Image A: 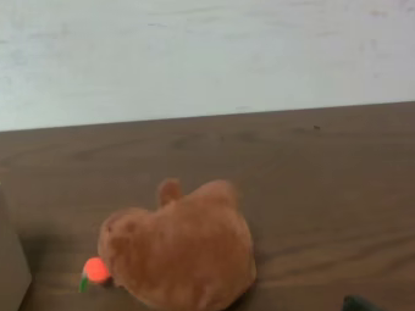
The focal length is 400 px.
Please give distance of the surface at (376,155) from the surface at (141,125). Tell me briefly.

31.8 cm or so.

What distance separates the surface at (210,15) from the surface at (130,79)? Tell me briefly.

roughly 14.2 cm

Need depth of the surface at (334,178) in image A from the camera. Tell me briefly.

Roughly 46.4 cm.

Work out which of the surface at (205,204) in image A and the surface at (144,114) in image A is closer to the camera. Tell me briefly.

Should be the surface at (205,204) in image A.

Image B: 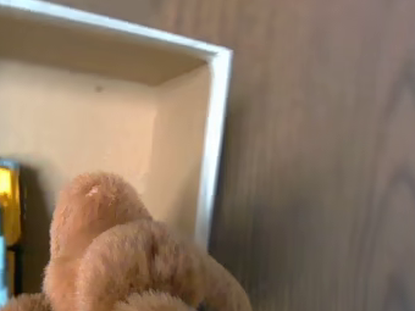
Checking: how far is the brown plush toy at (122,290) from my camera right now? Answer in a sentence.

The depth is 7.4 cm.

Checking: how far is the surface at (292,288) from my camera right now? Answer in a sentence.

I'd estimate 34.7 cm.

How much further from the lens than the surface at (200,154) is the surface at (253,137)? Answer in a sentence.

The surface at (253,137) sits 12.4 cm further back.

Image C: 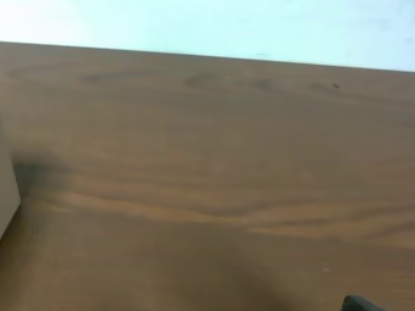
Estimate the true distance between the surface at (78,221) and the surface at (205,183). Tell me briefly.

Somewhere around 12.2 cm.

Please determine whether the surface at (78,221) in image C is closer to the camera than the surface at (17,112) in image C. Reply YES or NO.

YES

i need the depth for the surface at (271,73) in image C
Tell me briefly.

Depth: 58.1 cm.

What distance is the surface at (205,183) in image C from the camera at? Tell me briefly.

Approximately 37.2 cm.

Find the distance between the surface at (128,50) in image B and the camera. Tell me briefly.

About 20.2 cm from the camera.

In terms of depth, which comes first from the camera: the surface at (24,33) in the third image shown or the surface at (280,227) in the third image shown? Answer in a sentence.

It looks like the surface at (280,227) in the third image shown is nearer.

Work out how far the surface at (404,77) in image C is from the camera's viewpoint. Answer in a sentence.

It's roughly 61.4 cm from the lens.

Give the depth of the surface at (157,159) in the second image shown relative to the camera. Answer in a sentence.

The depth is 27.4 cm.

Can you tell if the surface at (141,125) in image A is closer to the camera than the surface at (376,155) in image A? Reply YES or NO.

NO

